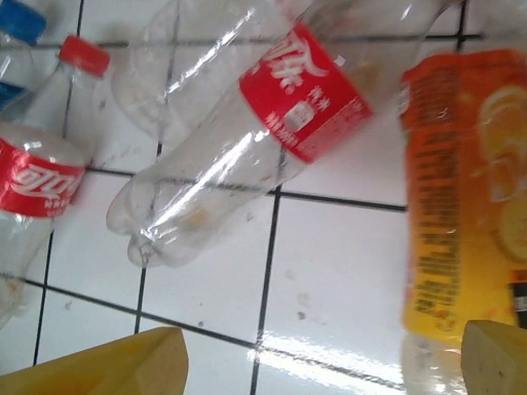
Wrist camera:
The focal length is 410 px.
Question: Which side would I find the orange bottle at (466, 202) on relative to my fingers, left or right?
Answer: right

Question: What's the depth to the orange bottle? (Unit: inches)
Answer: 6.5 inches

